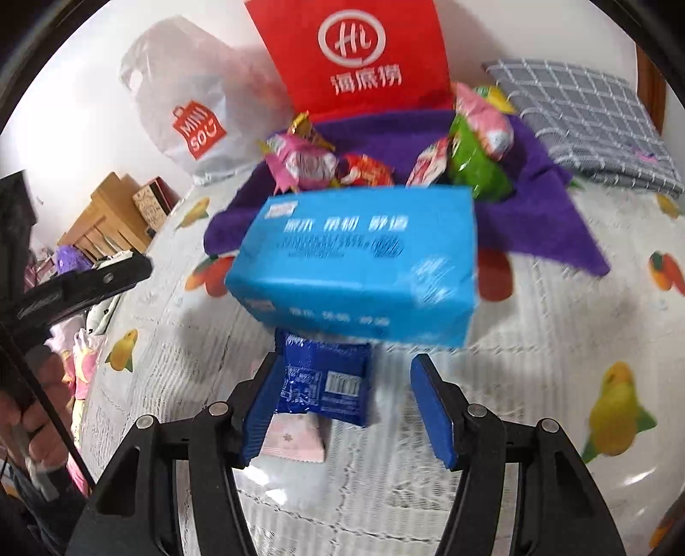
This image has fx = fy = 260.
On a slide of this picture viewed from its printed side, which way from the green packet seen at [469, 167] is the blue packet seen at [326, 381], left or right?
left

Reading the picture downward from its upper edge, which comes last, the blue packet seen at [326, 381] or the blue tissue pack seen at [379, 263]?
the blue packet

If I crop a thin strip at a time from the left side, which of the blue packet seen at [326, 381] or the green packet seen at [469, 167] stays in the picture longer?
the green packet

